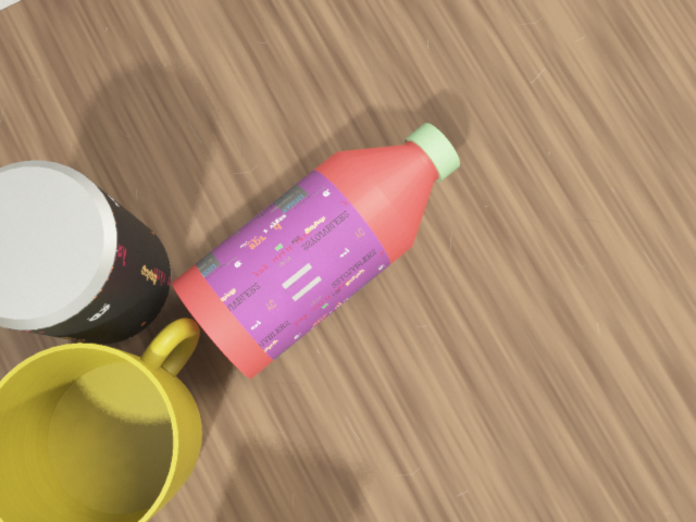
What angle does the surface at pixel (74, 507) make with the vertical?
5 degrees
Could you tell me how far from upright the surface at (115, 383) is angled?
90 degrees
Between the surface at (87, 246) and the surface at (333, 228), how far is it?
11.4 cm
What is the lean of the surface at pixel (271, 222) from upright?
53 degrees
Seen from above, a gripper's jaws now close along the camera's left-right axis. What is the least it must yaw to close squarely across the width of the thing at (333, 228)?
51 degrees
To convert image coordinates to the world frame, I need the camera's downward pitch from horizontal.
80 degrees
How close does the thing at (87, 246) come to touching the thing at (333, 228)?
0.9 cm
